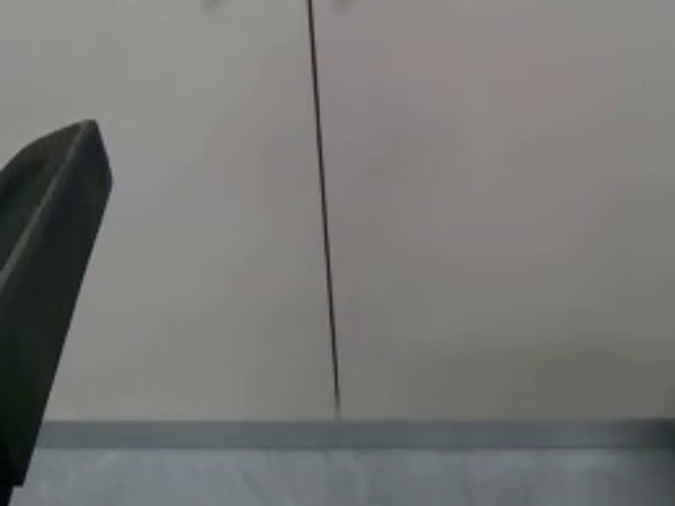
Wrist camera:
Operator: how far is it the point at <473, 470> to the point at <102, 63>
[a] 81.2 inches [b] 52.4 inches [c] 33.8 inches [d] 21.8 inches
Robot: d
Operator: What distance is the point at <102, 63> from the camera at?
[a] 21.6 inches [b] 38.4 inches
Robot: a
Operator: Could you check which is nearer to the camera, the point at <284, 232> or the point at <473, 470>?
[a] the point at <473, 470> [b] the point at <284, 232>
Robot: b
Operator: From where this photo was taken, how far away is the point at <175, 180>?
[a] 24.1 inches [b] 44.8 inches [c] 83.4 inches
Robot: a
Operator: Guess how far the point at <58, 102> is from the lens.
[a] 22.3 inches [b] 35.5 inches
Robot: a
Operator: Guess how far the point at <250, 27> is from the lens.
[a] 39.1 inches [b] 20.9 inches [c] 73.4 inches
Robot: b
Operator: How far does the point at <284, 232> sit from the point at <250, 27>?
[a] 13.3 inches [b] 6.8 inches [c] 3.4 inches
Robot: b
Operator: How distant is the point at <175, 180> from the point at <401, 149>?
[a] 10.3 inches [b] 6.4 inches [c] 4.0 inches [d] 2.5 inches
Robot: b
